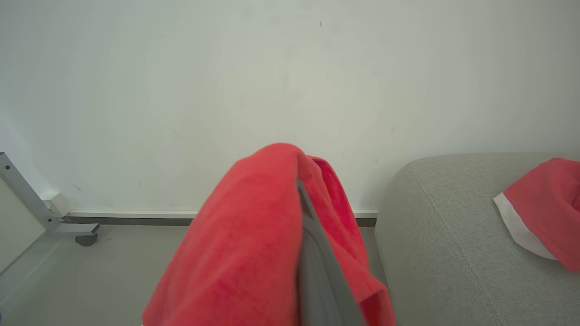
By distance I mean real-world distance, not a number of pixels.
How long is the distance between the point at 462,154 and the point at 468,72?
0.194 meters

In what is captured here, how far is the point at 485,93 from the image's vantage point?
1.675 ft

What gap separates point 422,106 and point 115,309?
38.76 inches

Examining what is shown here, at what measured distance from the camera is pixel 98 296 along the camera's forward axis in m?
0.638

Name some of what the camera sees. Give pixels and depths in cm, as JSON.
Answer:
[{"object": "caster", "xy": [86, 239], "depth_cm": 78.2}]

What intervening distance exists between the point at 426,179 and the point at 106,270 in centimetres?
95.9

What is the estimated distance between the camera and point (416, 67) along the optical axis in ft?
1.636

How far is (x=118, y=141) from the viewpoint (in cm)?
67.4

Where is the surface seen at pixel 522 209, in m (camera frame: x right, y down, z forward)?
(0.301, 0.038, 0.276)

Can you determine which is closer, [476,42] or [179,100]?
[476,42]

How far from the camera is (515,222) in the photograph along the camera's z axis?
0.282m

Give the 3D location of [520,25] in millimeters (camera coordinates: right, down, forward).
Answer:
(481, -324, 430)

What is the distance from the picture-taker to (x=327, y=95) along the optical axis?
0.552 meters

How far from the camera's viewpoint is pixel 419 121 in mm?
561

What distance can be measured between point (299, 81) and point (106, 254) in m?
0.867

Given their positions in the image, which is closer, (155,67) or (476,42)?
(476,42)

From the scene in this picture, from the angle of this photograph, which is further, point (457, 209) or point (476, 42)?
point (476, 42)

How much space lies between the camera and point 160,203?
2.614 ft
